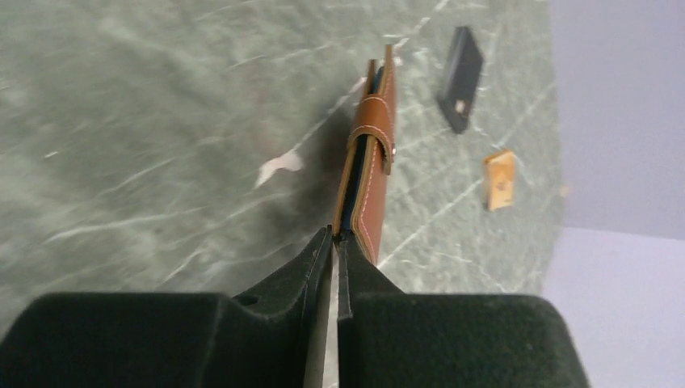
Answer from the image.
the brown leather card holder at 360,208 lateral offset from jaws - Right 1 cm.
